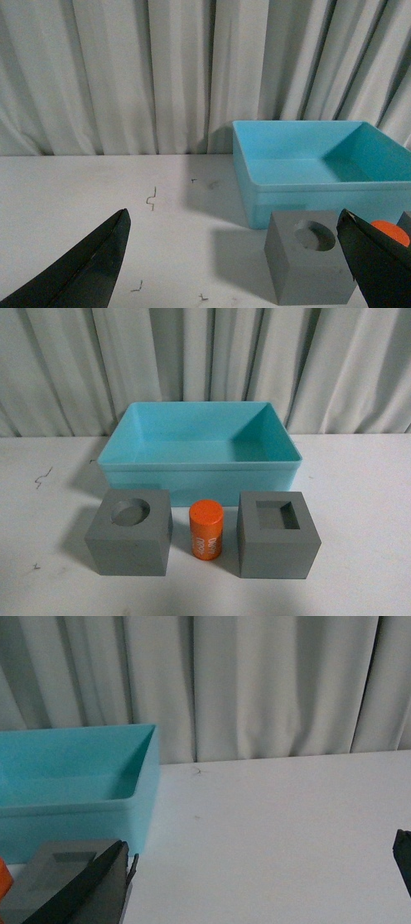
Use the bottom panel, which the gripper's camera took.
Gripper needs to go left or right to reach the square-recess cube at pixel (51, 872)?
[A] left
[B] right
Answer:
A
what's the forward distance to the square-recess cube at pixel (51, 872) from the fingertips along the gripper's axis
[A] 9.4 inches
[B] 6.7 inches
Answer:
B
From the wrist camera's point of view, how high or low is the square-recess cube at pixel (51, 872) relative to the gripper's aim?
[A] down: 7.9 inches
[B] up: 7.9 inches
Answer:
A
